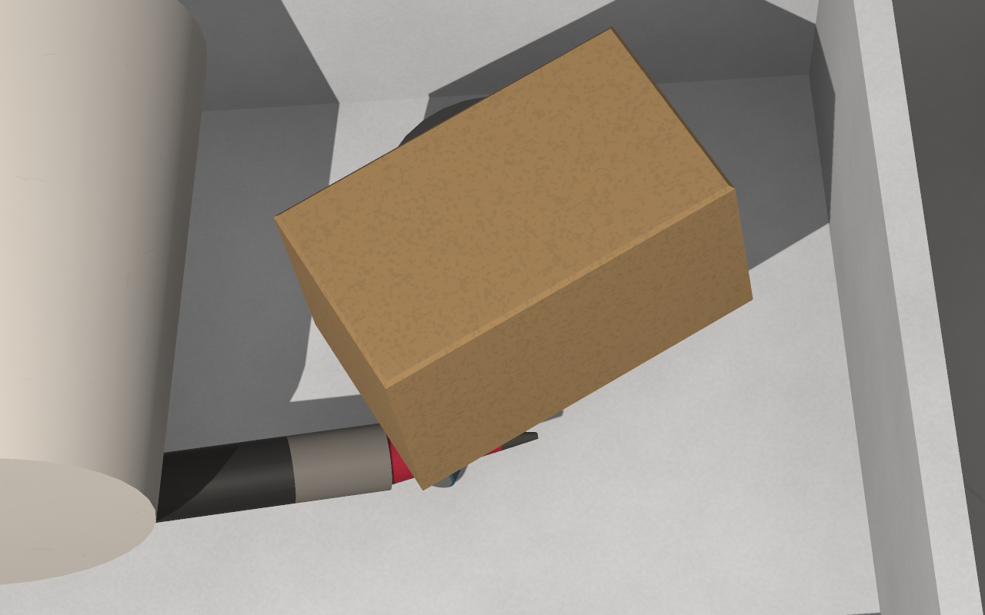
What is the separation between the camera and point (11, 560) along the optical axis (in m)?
0.622

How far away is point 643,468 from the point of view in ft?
2.220

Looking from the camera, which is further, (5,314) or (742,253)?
(742,253)

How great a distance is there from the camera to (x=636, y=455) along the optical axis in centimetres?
67.8

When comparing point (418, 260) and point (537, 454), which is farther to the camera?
point (537, 454)

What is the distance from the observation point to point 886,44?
639 millimetres

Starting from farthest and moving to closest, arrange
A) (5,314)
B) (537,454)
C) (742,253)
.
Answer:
(537,454), (742,253), (5,314)

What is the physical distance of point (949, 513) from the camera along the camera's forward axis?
592 millimetres

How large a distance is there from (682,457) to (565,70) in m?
0.094

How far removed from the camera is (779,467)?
676mm

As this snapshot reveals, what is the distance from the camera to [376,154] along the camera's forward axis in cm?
71.3

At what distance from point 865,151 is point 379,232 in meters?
0.096

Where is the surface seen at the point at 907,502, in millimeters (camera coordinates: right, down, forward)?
(75, 35, 614)

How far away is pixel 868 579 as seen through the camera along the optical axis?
66.4cm

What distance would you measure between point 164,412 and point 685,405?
0.122 meters

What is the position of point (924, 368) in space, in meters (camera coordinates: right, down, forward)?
(0.078, 0.011, 0.606)

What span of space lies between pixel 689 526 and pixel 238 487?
0.297 feet
